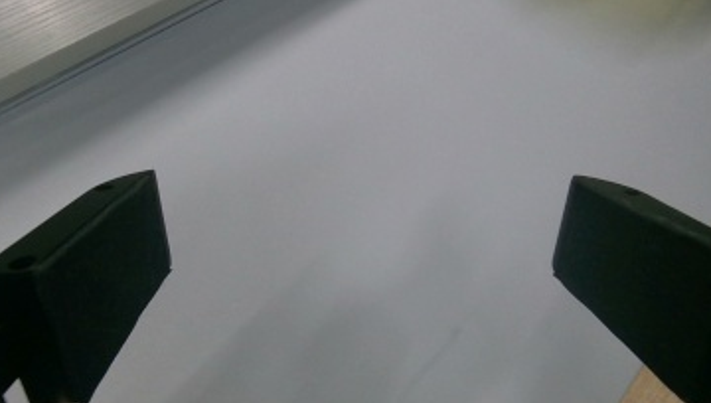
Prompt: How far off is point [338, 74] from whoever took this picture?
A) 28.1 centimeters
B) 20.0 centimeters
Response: B

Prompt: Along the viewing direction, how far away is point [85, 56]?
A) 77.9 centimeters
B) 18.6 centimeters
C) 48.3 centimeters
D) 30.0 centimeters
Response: B

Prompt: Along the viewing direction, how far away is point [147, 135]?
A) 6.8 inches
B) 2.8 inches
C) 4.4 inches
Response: A

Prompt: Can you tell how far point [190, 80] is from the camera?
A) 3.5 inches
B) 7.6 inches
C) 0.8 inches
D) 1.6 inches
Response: B

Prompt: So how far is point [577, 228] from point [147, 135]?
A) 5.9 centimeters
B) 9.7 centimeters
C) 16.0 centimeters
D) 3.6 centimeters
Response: C

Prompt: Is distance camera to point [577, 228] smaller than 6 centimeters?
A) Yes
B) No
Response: B

